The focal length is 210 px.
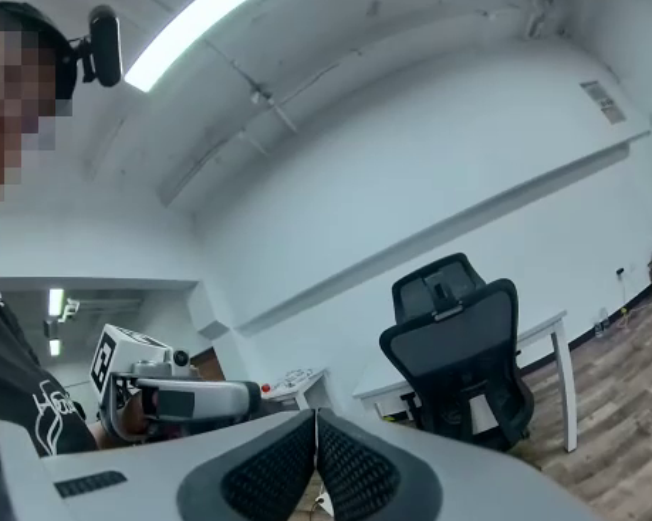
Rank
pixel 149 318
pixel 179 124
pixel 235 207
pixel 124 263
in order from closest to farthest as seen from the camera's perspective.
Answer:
pixel 124 263, pixel 179 124, pixel 235 207, pixel 149 318

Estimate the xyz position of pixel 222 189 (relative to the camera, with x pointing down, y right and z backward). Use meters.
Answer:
(-0.863, -1.194, -2.371)

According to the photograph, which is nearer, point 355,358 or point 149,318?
point 355,358

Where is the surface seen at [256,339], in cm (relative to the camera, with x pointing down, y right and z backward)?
(82.9, -74.4, -209.6)

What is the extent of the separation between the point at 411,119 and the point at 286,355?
8.194 ft

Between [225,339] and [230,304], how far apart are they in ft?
1.325

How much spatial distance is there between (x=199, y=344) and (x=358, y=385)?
2.254 meters

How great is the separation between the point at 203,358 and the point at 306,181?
2.383 metres

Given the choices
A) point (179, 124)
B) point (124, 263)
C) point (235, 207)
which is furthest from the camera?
point (235, 207)

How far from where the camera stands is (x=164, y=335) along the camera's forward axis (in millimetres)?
2564

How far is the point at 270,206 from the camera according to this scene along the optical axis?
6.873 ft

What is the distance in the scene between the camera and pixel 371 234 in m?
1.742

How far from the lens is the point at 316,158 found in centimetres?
199.2

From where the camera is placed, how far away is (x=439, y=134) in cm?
164.3

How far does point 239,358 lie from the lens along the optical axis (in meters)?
1.996

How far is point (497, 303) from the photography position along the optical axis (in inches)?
22.85

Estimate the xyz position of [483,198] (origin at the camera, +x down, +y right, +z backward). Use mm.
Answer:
(-526, 1213, -1476)

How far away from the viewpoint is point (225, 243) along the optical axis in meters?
2.248

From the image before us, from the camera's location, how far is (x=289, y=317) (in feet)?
6.572

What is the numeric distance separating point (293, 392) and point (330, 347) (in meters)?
0.582

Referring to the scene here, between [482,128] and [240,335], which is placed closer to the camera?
[482,128]

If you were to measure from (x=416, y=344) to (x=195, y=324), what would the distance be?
2313mm

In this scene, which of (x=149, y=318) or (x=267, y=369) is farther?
(x=149, y=318)
